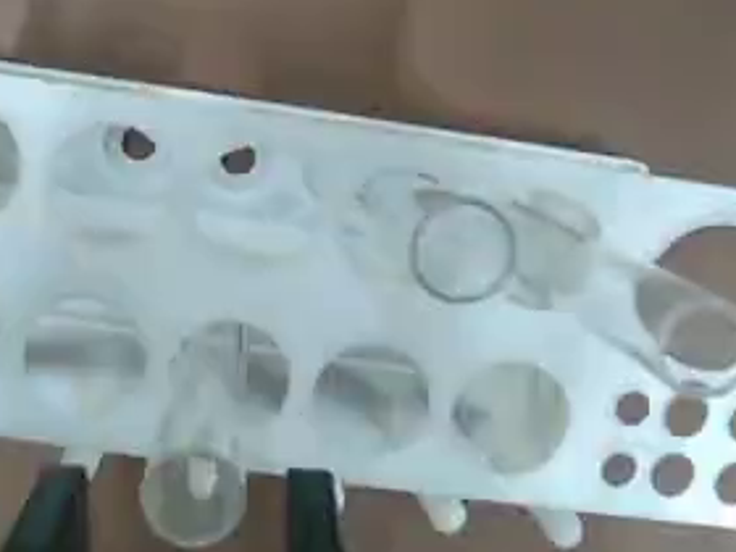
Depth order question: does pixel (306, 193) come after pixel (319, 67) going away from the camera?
no
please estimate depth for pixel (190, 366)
18.5 cm
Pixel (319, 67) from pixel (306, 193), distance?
9.9 cm
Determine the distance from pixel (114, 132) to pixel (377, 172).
4.8 cm
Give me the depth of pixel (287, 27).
27.2 cm
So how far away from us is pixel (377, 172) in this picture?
18.5 cm
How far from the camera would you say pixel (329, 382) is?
19.0 cm
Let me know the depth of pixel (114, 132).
17.9 cm
